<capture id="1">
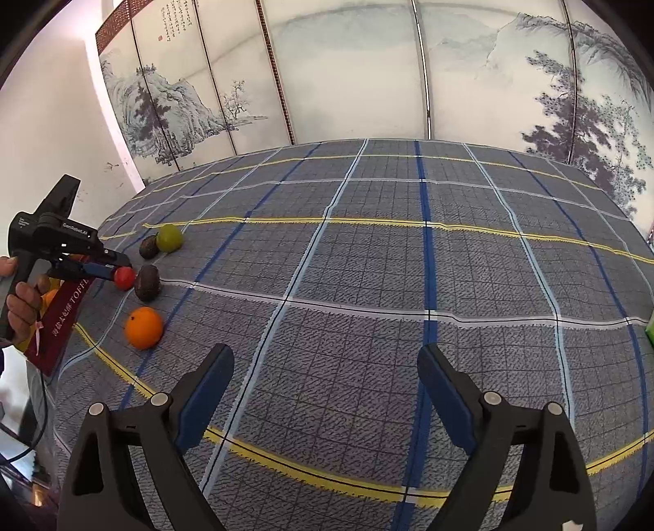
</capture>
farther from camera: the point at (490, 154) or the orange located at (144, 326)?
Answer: the point at (490, 154)
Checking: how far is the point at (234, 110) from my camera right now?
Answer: 92.8cm
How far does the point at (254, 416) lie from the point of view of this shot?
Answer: 12.5cm
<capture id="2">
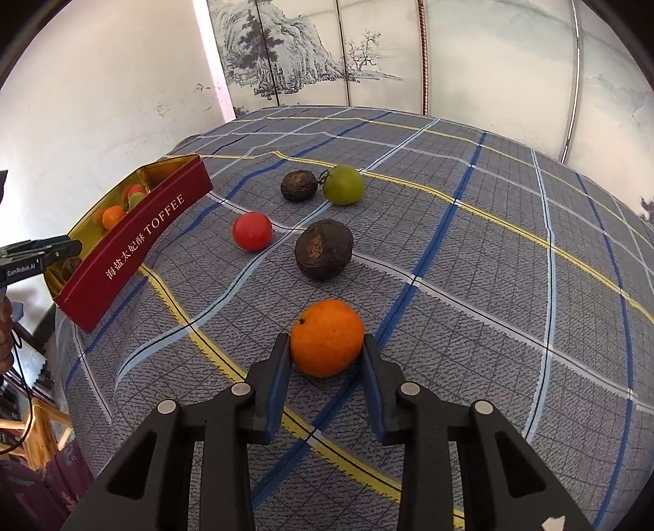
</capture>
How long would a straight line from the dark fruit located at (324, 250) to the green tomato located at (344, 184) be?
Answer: 7.8cm
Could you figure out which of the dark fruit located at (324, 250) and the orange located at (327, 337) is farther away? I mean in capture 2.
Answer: the dark fruit
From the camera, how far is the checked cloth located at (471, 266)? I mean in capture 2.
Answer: 15.5cm
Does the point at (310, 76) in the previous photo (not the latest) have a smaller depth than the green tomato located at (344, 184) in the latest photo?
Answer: no
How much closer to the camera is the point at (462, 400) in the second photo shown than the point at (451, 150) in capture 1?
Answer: 28.0cm
